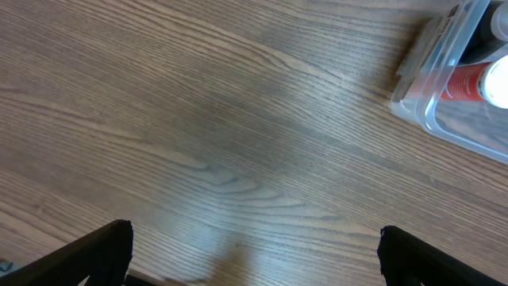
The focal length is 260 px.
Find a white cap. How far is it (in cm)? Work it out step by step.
Location: (494, 78)
Endpoints: (494, 62), (494, 105)
Size in the image = 105 - 62 = 43 px
Real size ≈ 2.9 cm
Depth = focal length * real size / size in the image = 260 * 2.9 / 43 = 17.5 cm
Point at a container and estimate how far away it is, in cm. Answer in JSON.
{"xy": [468, 123], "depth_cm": 29.7}
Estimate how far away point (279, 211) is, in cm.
33.7
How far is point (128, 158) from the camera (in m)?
0.340
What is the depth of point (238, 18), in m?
0.295
